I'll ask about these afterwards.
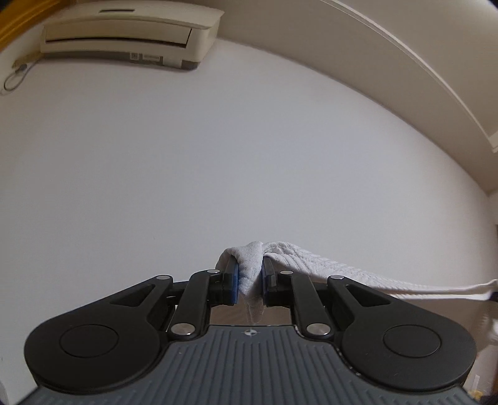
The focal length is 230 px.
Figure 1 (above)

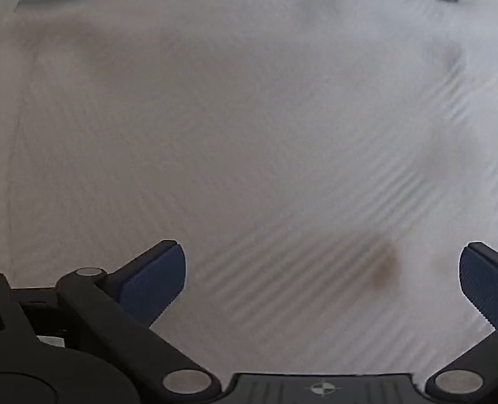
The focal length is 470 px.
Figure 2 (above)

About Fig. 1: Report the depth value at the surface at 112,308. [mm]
63
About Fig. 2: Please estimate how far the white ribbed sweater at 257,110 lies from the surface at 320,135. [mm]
32
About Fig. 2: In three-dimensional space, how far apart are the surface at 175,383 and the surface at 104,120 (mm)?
168
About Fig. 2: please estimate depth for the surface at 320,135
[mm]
217
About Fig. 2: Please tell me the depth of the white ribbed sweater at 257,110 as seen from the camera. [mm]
222
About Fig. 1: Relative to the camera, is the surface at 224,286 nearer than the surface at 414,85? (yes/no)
Yes
